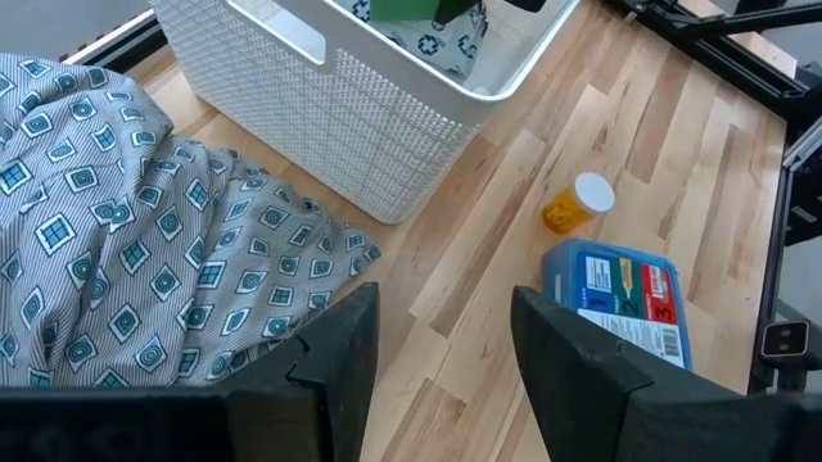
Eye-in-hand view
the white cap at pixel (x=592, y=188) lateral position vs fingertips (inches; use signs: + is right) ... 6.6
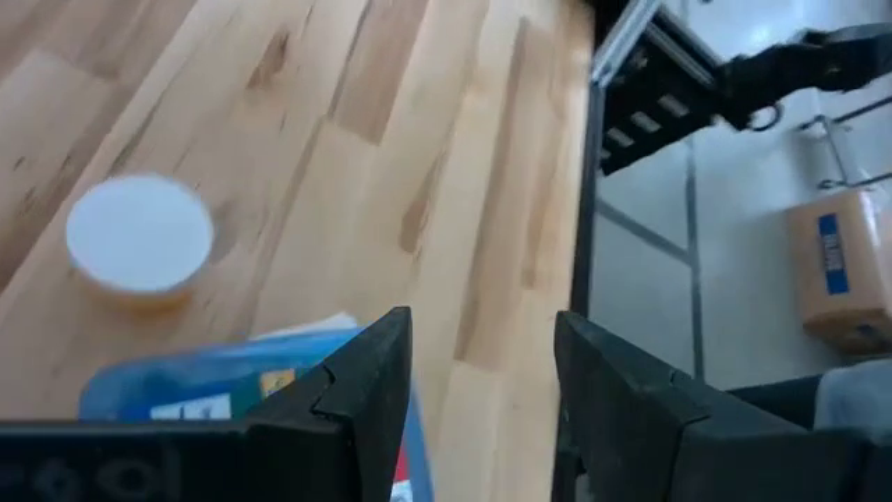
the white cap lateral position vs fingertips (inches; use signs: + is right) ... -4.8
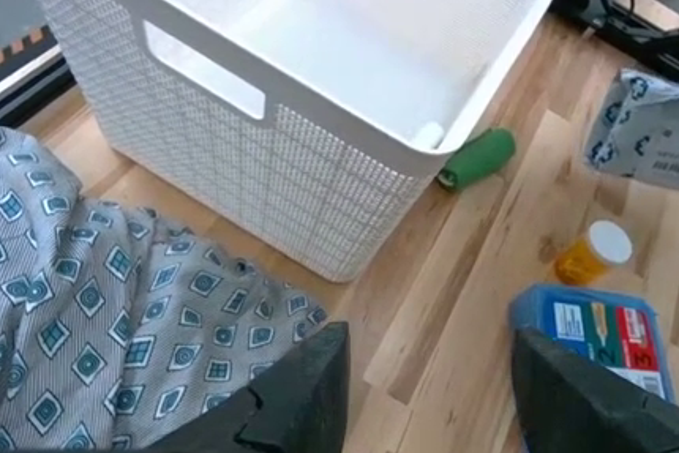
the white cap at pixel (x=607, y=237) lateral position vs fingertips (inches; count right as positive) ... 7.5
